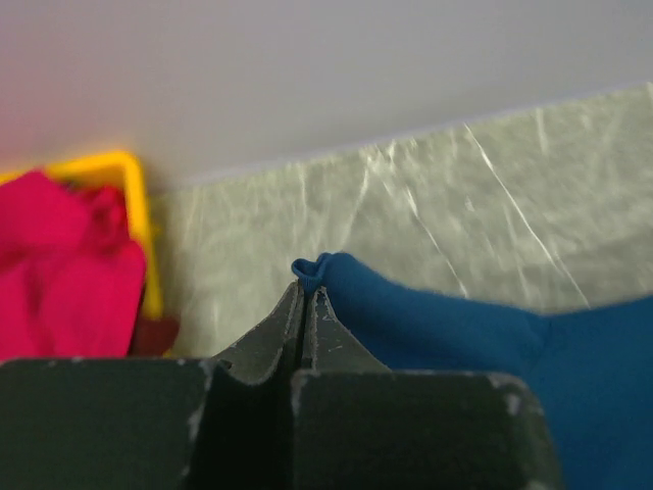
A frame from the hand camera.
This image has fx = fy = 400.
**Question:** Between the point at (x=286, y=281) and the point at (x=19, y=355), what's closest to the camera?
**Answer:** point at (x=19, y=355)

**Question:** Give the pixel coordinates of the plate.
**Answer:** Not found.

**Question:** Estimate depth: the yellow bin. (in cm) Leave out the unit.
**Answer:** 32.7

**Question:** What is the depth value of the point at (x=621, y=456) (cm)? Leave out the unit.
**Answer:** 32.0

